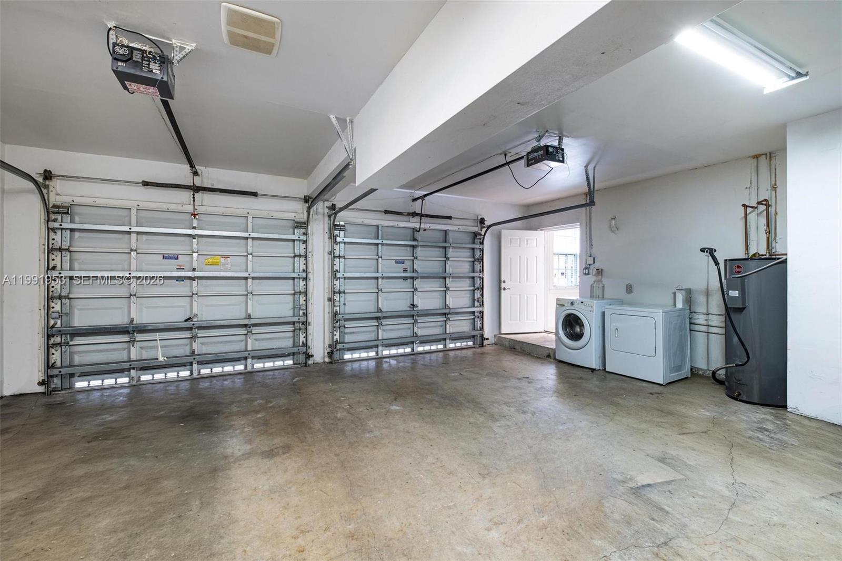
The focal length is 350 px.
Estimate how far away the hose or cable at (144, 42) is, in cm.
206.2
